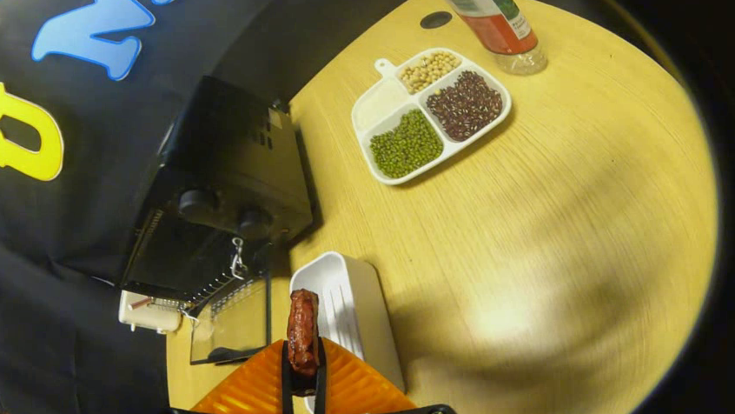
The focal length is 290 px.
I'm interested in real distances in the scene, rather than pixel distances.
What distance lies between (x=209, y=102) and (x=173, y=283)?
1.098 ft

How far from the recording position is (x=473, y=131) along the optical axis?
209 millimetres

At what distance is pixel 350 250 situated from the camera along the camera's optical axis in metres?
0.27

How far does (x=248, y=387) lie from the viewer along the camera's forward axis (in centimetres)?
7.4

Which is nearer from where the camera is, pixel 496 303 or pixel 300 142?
pixel 496 303

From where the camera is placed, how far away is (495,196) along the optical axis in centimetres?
19.1

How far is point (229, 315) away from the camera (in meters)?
0.38

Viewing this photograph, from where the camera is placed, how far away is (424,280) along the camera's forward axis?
0.676 feet

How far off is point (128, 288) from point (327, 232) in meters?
0.37

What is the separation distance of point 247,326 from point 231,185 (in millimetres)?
254

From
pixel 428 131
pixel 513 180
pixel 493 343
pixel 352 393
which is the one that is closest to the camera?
pixel 352 393

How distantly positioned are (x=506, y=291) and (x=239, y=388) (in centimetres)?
16.5

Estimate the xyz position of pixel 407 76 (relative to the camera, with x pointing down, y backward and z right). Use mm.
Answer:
(-158, -267, 52)

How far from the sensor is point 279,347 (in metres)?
0.11

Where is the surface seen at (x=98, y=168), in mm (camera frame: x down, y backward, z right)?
(-124, -413, -612)

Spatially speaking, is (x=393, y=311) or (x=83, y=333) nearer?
(x=393, y=311)

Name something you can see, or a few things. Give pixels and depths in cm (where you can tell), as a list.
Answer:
- electric oven [227, 211]: 24.1 cm
- lowered oven door [231, 329]: 36.5 cm
- white tray [348, 316]
- food [303, 331]: 10.6 cm
- tabletop [522, 237]: 16.7 cm

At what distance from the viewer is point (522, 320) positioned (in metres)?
0.14
